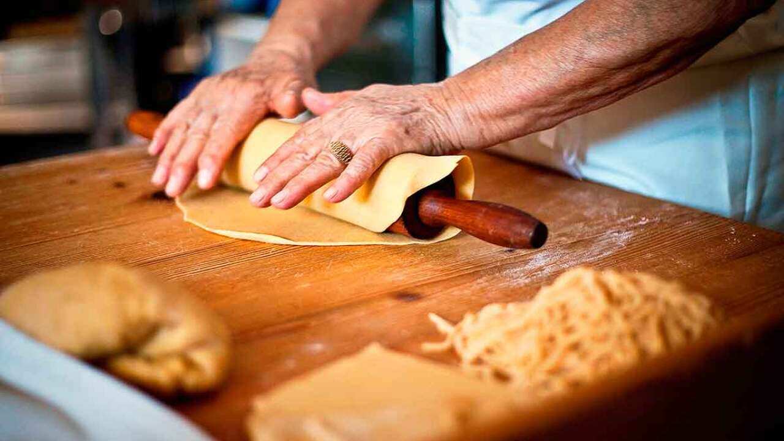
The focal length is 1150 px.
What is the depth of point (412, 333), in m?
0.80
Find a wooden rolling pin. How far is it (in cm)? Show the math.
Pixel: (430, 208)
Endpoints: (128, 123), (546, 239)
Size in the image = sqrt((546 - 128)^2 + (239 - 123)^2) = 434 px
Actual size: about 34.0 cm
Distance from the camera = focal length * actual size / size in the image = 1150 * 34.0 / 434 = 90.1 cm
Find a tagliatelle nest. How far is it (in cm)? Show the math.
Pixel: (578, 329)
Endpoints: (422, 348), (712, 307)
Size in the image = sqrt((712 - 422)^2 + (348 - 307)^2) = 293 px
Actual size: about 19.0 cm
Distance from the camera = focal length * actual size / size in the image = 1150 * 19.0 / 293 = 74.6 cm
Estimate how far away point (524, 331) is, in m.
0.76
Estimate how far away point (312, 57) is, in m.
1.26
